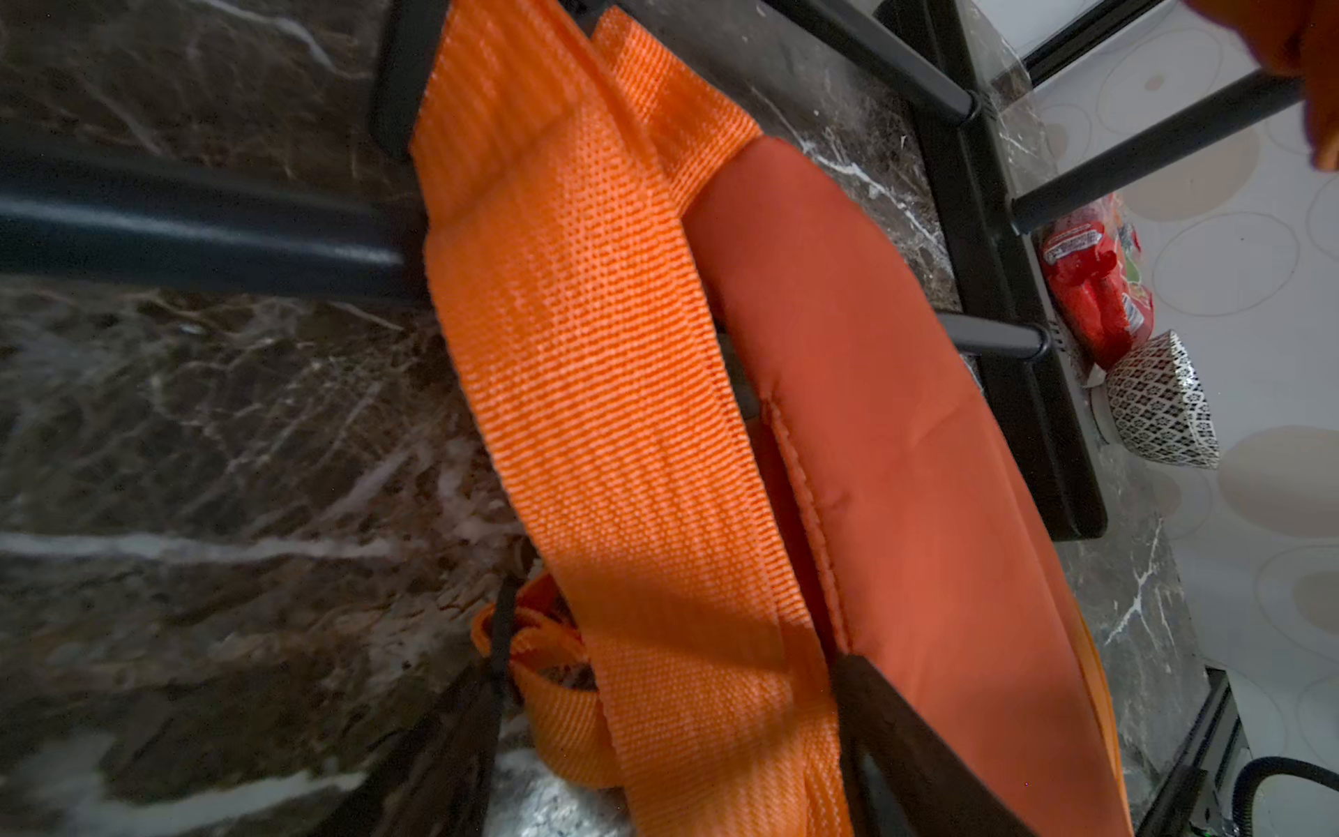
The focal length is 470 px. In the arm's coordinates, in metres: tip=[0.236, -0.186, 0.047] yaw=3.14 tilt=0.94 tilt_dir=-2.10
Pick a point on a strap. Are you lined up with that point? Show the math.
Strap: pixel (565, 155)
Spot straight below the gripper: (664, 682)
Gap right in the picture ≈ -0.038 m
Gap up in the picture ≈ 0.085 m
Picture right, in the arm's axes = (cos(yaw), sin(yaw)) = (cos(3.14), sin(3.14)) = (-1.000, 0.002)
Picture up, in the arm's axes = (-sin(yaw), cos(yaw)) = (-0.002, -1.000)
Move = gap right * picture right + gap up * picture up = -0.038 * (-1.000, 0.002) + 0.085 * (-0.002, -1.000) = (0.038, -0.085) m
Target = tip + move = (0.236, -0.186) + (0.038, -0.085) = (0.274, -0.271) m
Length of the move = sqrt(0.038^2 + (-0.085)^2) = 0.093 m
Lined up (within 0.02 m)? 0.093 >= 0.02, so no
